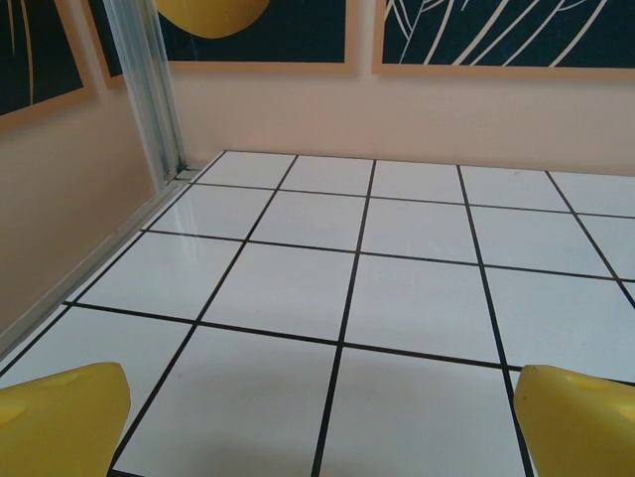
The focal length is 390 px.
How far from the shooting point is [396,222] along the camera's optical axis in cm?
37.3

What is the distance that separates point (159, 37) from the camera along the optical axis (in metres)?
0.460

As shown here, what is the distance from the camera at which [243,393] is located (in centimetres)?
22.4

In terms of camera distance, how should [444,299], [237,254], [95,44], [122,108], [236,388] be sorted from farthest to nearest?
[122,108] > [95,44] > [237,254] > [444,299] > [236,388]

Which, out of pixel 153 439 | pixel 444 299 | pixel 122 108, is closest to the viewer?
pixel 153 439

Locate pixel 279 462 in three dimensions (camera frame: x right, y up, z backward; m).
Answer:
(-0.018, -0.109, -0.191)

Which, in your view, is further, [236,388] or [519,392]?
[236,388]

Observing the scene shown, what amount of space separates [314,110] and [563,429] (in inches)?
17.81

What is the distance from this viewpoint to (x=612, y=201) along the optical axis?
1.297ft

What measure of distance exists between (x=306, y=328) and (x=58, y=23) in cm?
36.2

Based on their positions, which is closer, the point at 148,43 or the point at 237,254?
the point at 237,254

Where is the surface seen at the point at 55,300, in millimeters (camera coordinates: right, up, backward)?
(-193, -44, -288)

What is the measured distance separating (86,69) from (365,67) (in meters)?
0.295

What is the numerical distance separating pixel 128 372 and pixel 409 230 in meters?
0.252

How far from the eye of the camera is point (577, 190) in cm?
41.7

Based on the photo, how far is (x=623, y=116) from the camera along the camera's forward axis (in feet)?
1.378

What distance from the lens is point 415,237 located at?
13.83 inches

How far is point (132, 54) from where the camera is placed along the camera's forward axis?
448mm

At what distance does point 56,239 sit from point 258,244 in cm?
19.6

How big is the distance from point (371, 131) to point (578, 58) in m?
0.224

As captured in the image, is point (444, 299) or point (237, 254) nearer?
point (444, 299)

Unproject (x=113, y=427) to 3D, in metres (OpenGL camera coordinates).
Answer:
(-0.043, -0.040, -0.083)

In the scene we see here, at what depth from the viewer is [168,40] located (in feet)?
1.524
